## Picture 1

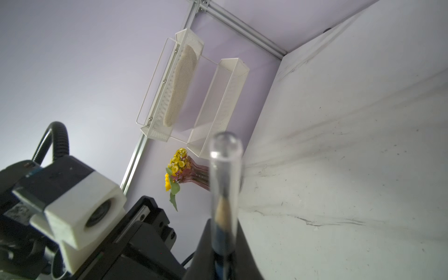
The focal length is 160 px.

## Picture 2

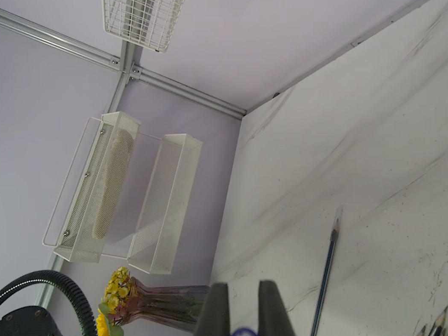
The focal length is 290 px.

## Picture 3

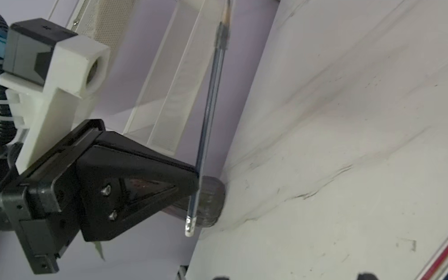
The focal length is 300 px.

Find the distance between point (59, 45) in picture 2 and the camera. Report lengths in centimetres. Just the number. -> 79.4
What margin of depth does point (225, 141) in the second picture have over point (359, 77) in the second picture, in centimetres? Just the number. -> 49.8
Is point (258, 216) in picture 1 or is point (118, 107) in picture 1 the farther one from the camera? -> point (118, 107) in picture 1
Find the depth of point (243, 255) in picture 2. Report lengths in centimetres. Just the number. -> 70.6
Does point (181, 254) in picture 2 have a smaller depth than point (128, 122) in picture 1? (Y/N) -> N
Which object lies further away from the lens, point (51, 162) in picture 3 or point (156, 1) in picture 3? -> point (156, 1) in picture 3
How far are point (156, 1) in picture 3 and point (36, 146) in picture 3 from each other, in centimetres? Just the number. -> 60.2
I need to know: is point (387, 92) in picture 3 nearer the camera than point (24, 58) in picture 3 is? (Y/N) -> N
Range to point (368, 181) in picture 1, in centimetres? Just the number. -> 22.8
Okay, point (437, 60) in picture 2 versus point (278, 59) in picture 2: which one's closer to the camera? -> point (437, 60) in picture 2
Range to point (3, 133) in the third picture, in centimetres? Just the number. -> 24.9
